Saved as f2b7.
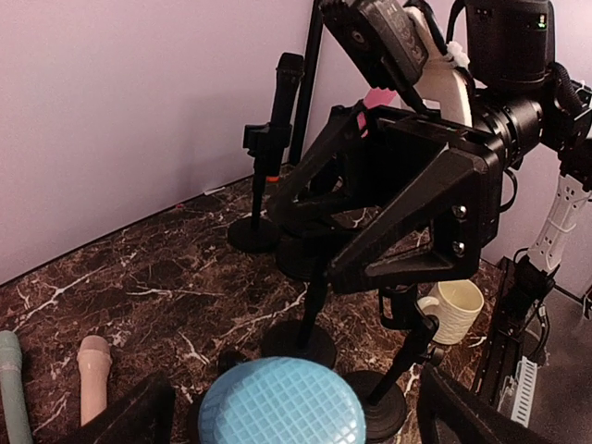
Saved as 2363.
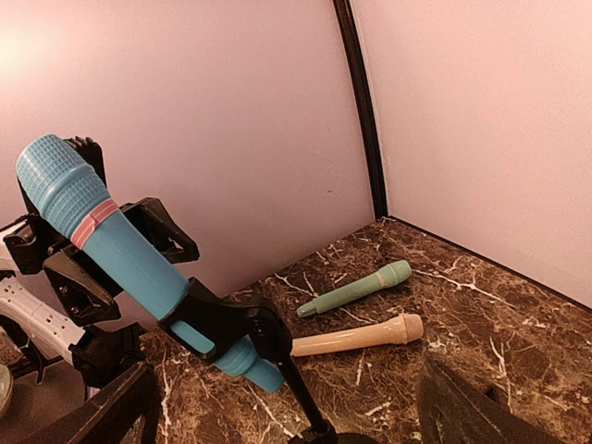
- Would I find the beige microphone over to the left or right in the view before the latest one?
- left
